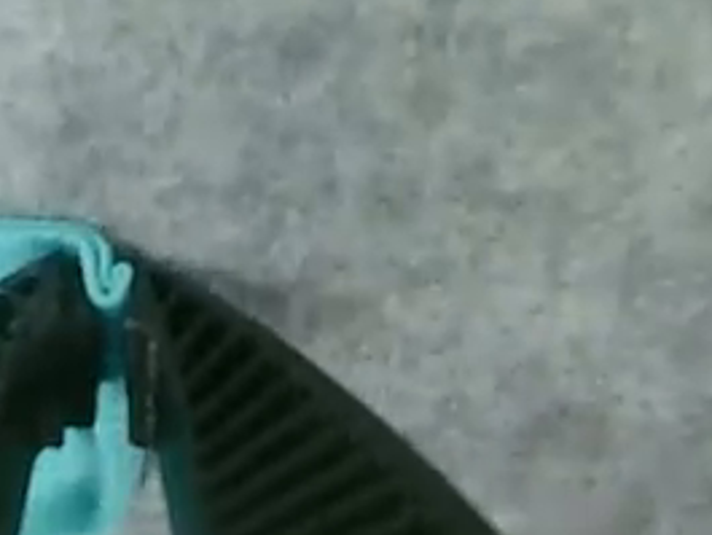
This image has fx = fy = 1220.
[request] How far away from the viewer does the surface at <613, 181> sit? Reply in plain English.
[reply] The camera sees the surface at <613, 181> at a depth of 11.9 centimeters.
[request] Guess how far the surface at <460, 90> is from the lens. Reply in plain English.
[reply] The surface at <460, 90> appears at a camera distance of 11.3 centimeters.
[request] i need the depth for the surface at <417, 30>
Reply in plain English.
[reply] The picture puts the surface at <417, 30> at a depth of 11.0 centimeters.
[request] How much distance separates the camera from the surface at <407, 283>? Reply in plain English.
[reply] The surface at <407, 283> sits 12.2 centimeters from the camera.
